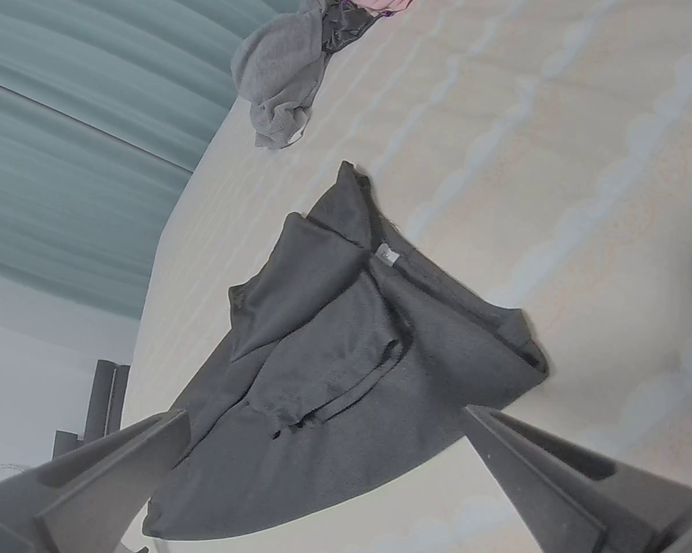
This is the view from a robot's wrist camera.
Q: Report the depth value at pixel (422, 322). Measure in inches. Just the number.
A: 6.4
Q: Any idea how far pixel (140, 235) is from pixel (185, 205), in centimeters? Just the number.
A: 104.3
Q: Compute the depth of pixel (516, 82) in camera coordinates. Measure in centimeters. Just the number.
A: 16.0
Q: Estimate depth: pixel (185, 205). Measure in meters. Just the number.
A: 1.033
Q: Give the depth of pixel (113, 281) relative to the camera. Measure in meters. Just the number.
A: 1.924
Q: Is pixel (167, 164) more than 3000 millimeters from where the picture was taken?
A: No
